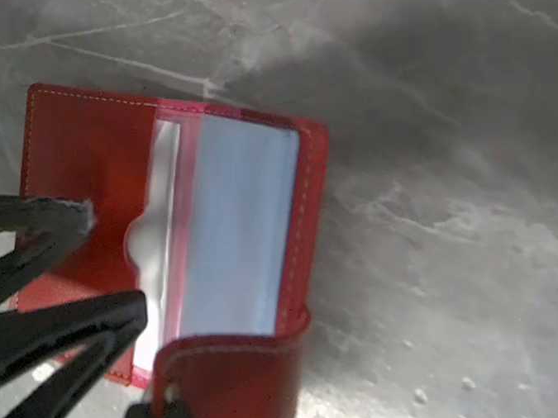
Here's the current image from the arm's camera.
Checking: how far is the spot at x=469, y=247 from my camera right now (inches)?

I'd estimate 7.3 inches.

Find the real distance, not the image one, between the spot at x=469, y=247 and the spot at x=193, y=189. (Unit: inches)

That's roughly 3.2 inches.

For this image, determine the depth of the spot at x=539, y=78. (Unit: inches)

The depth is 6.9 inches.

